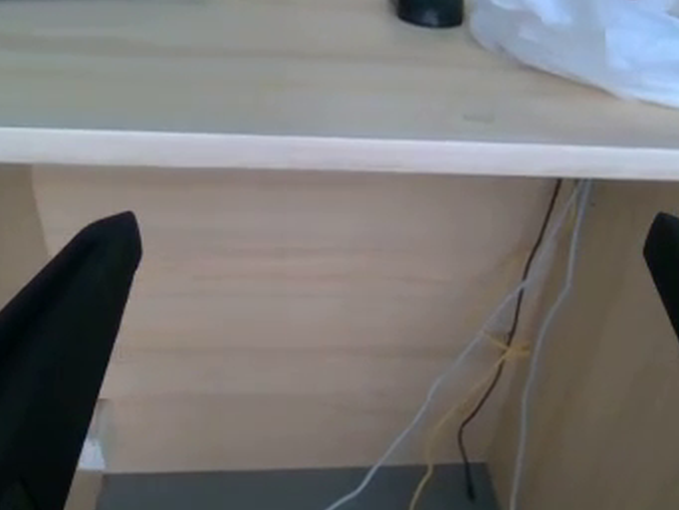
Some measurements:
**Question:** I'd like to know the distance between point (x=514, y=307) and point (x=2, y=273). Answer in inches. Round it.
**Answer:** 28 in

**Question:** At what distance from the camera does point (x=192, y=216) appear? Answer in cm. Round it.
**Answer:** 88 cm

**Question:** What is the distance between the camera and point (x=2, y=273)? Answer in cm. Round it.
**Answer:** 76 cm

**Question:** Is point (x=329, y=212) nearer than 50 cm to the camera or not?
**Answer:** No

